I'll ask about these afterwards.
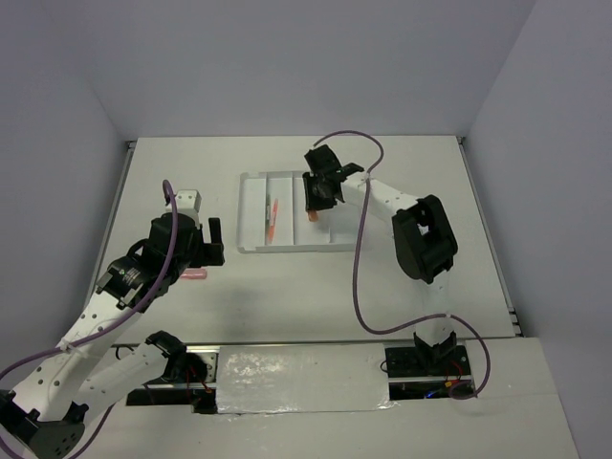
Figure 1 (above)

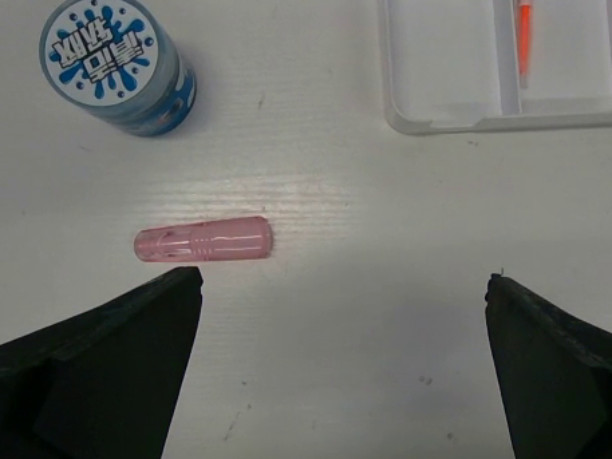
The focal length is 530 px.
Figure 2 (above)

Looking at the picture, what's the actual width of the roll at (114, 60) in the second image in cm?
5.8
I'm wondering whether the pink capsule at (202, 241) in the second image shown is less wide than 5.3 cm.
yep
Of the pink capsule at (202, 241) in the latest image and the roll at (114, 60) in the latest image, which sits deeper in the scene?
pink capsule
